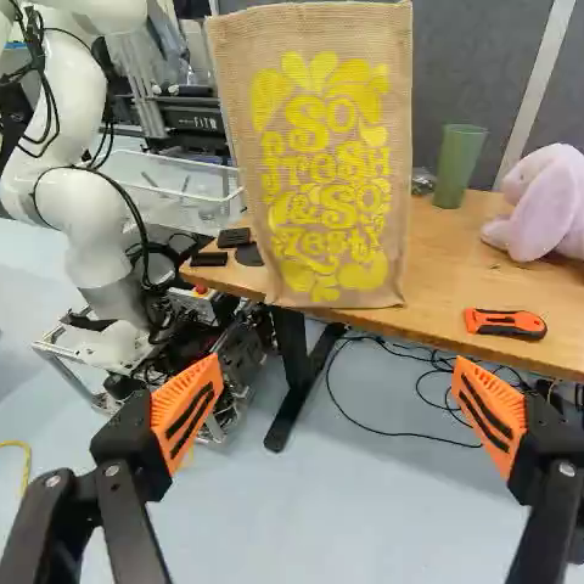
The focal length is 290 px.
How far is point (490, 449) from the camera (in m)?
0.137
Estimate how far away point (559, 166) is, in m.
0.461
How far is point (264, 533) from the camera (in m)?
0.805
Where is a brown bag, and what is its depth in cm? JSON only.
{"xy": [315, 76], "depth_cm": 29.8}
